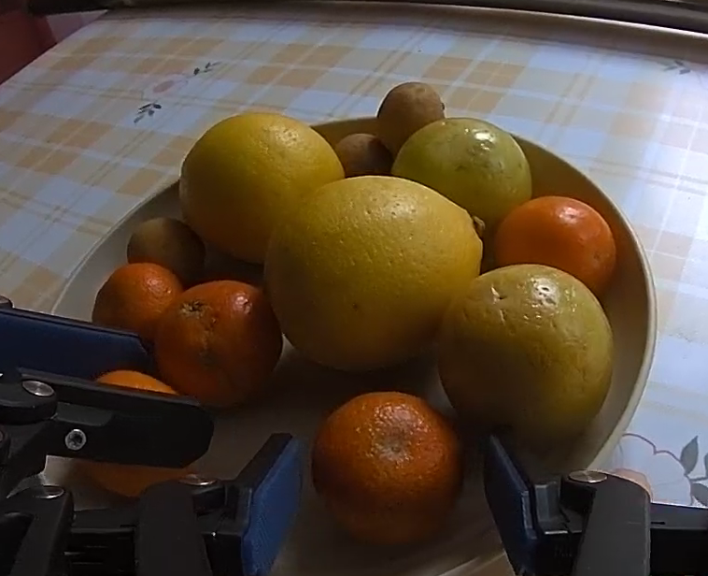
(1) does the surface at 584,254 sit further than 7.9 cm away from the lens
Write 1 for yes and 0 for no.
Solution: 1
(2) Depth reading at the surface at 675,310?
Solution: 21.1 cm
(3) What's the 3D distance the surface at 675,310 to the surface at 159,109?
Solution: 30.7 cm
(4) What's the depth of the surface at 87,115 in this frame?
Solution: 41.4 cm
